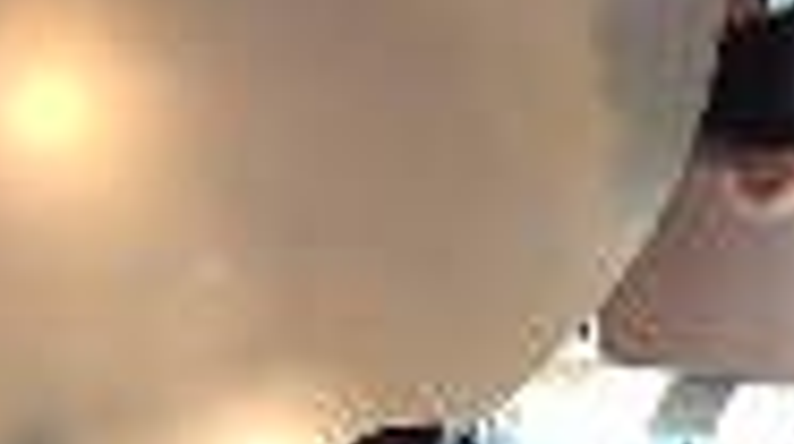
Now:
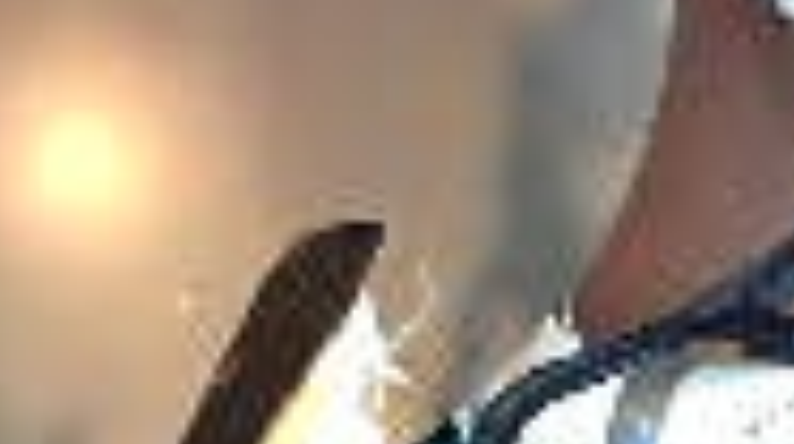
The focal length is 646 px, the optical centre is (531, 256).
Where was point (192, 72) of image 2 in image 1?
out of view
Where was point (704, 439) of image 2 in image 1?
out of view
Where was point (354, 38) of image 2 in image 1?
out of view
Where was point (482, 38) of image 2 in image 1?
[553, 5]
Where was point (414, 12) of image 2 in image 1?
out of view
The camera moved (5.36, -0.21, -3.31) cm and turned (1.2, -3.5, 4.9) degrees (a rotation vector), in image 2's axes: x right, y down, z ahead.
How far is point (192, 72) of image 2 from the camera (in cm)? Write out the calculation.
Match in image 1: out of view, so can't triangulate
Estimated depth ≈ 27.5 cm
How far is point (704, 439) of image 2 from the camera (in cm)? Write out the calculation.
Match in image 1: out of view, so can't triangulate
Estimated depth ≈ 34.5 cm
